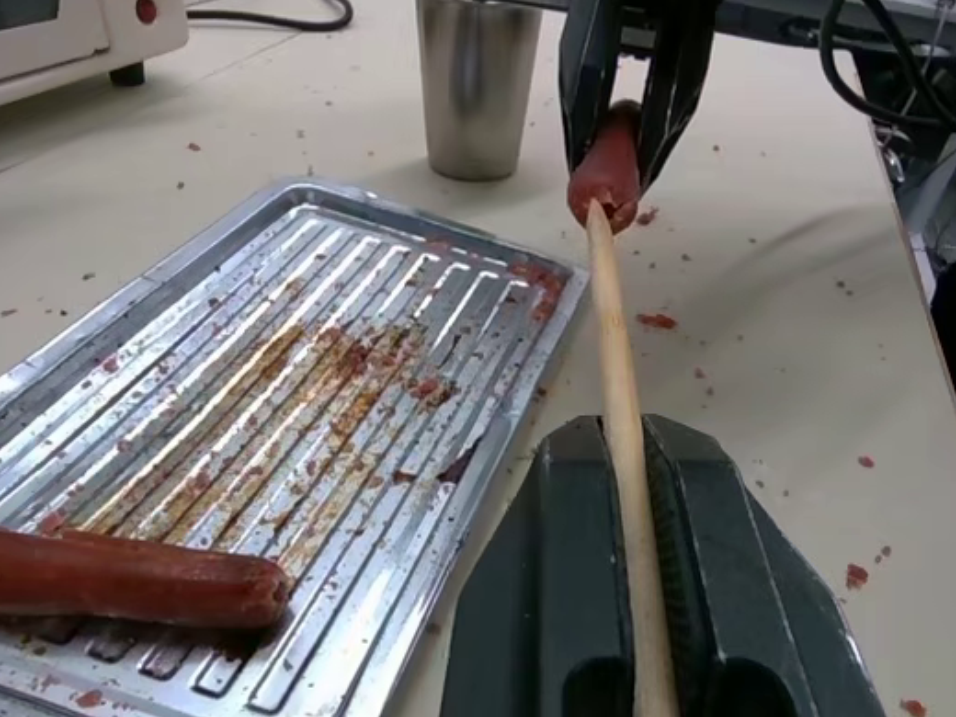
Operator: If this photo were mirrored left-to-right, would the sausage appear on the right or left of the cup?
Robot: right
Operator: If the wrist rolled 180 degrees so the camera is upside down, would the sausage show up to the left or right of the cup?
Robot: right
